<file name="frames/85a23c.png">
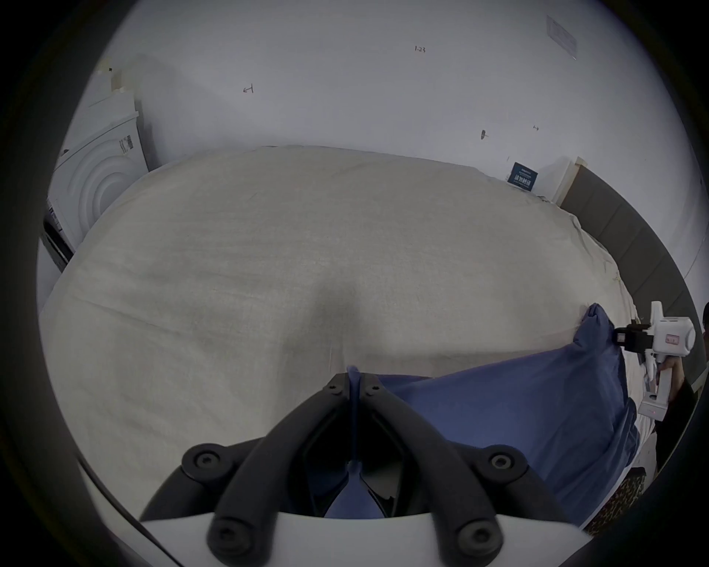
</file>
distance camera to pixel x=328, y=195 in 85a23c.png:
0.383 meters
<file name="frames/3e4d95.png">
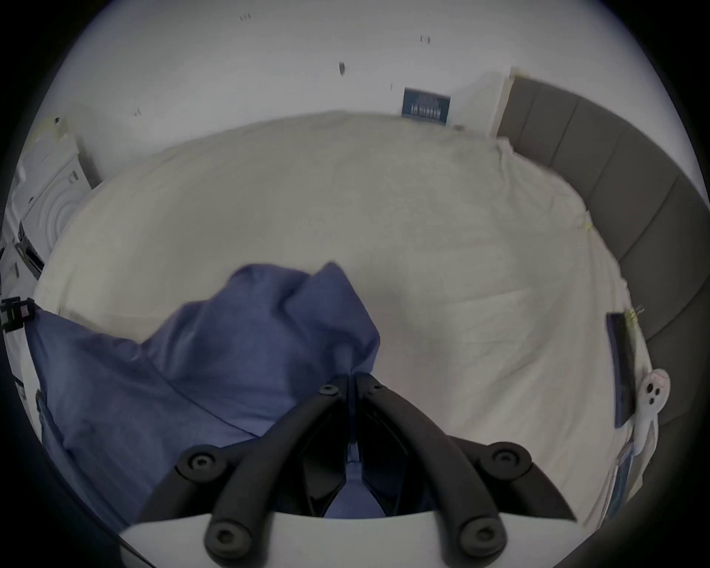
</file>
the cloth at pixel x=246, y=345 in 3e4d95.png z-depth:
0.134 meters
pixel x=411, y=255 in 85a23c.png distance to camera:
0.293 meters
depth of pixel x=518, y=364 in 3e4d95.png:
0.132 meters
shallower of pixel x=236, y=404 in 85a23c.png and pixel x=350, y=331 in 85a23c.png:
Pixel x=236, y=404 in 85a23c.png
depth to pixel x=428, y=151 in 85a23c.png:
0.725 meters
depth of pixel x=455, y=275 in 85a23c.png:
0.278 meters
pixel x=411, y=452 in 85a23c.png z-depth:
0.049 meters
